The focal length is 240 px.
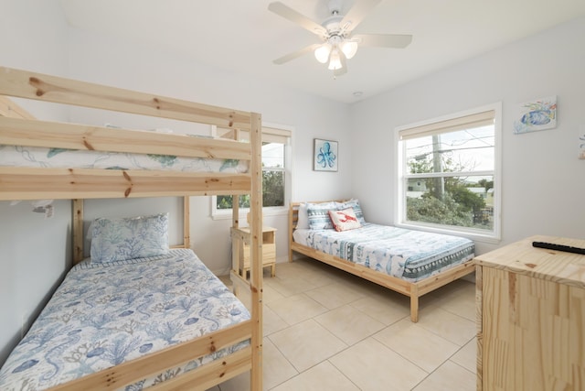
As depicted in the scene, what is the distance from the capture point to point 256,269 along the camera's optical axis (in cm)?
129

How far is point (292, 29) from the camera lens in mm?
2227

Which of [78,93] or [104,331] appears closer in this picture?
[78,93]

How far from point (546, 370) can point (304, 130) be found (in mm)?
3426

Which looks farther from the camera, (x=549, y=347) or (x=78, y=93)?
(x=78, y=93)

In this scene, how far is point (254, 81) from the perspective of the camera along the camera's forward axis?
3.24 m

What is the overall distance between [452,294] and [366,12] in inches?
109

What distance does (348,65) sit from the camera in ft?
9.50

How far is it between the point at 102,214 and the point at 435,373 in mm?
3105

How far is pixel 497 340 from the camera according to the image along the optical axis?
2.70 ft

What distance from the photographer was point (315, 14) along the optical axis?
6.66ft

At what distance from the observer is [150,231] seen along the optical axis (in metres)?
2.26

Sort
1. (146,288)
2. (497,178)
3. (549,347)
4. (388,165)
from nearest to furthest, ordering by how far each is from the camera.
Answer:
(549,347) → (146,288) → (497,178) → (388,165)

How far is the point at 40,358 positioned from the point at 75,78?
2.49m

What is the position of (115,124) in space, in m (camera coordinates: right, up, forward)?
(-1.81, 0.73, 2.42)

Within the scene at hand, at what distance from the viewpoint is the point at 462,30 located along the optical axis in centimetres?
226

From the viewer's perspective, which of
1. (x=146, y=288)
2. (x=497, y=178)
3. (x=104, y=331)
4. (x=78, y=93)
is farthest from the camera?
(x=497, y=178)

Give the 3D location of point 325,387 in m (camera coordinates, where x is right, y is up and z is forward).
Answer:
(0.19, -1.11, 1.37)

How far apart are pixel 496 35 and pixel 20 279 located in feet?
13.8

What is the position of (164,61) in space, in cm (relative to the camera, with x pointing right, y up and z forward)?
(-144, 150, 266)

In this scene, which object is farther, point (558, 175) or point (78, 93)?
point (558, 175)

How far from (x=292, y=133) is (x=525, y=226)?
2.94 meters

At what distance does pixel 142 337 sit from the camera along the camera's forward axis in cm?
108
